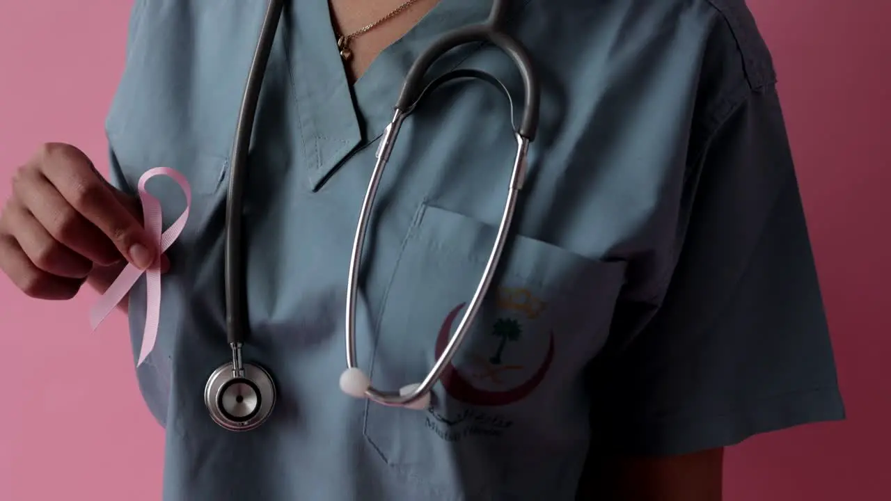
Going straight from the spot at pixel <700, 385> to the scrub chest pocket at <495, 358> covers 0.16 meters.
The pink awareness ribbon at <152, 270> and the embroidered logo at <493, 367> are 0.23 meters apart.
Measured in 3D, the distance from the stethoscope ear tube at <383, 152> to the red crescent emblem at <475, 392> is 0.16 meters.
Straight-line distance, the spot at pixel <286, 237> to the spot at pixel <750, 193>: 0.30 meters.
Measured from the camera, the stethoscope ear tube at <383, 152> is 0.74 meters away.
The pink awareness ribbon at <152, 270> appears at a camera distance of 0.78 meters.
